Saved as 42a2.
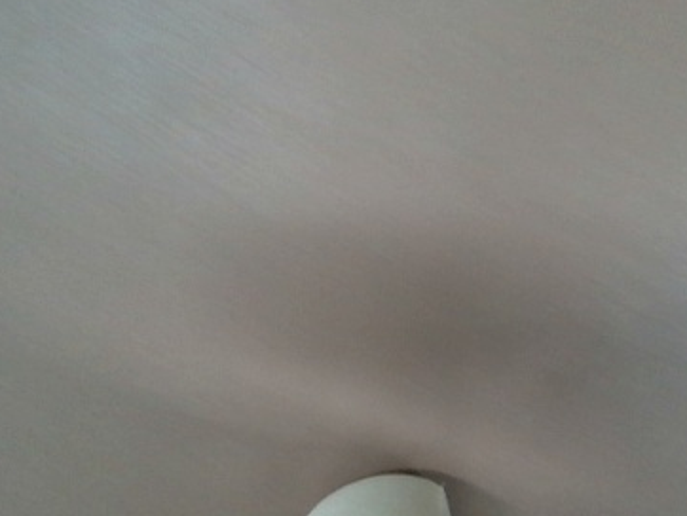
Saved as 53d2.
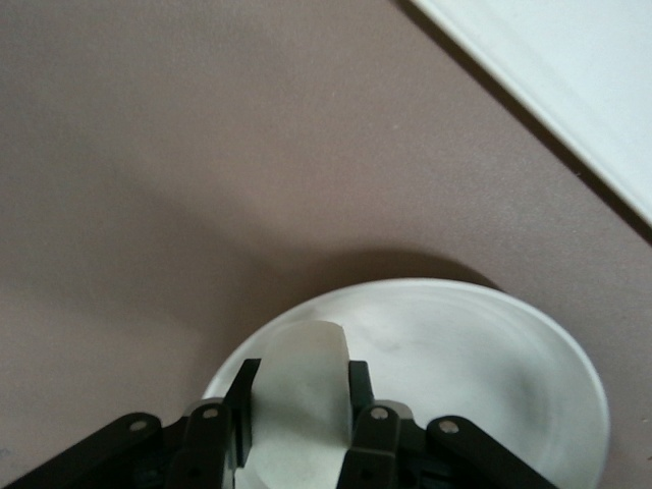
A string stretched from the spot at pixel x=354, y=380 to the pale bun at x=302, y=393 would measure 1 in.
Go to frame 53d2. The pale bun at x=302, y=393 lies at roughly 5 in from the camera.
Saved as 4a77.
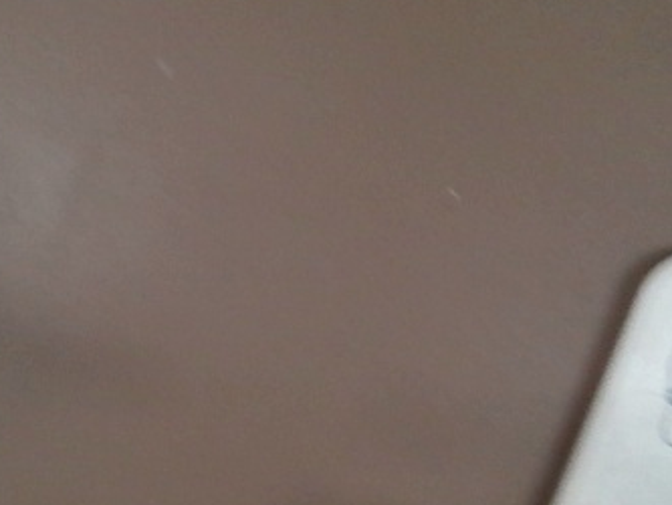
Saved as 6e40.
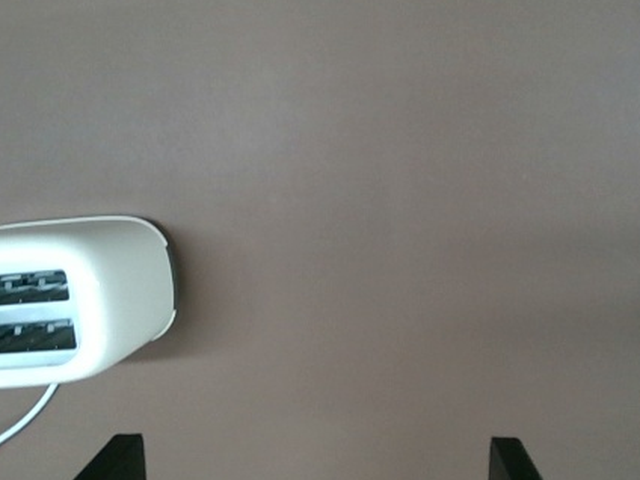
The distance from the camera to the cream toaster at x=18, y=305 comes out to 22 in.
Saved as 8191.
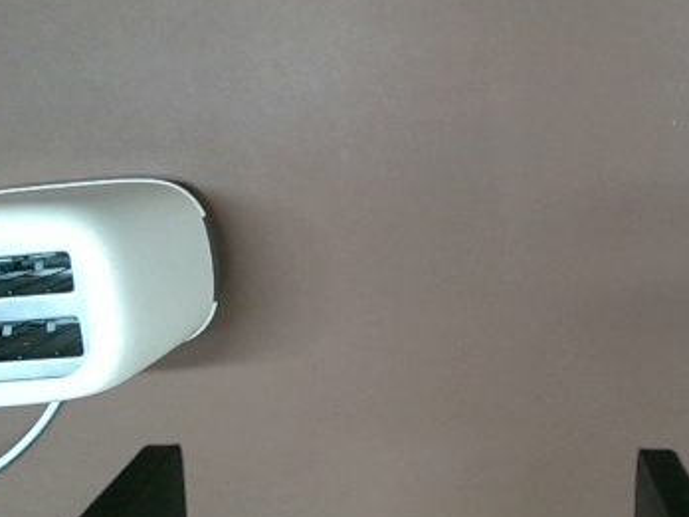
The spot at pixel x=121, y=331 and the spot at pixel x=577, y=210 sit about 13 in from each other.
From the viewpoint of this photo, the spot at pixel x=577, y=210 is 23 in away.
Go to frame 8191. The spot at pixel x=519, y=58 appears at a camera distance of 23 in.
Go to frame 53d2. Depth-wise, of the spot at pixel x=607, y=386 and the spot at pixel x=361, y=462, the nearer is the spot at pixel x=361, y=462.
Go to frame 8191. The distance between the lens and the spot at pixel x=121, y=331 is 20 in.
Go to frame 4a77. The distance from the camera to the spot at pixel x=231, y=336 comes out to 16 in.
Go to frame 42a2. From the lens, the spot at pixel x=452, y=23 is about 6 in away.
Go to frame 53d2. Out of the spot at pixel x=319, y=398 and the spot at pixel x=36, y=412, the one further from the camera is the spot at pixel x=36, y=412.
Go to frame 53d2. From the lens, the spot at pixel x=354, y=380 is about 6 in away.
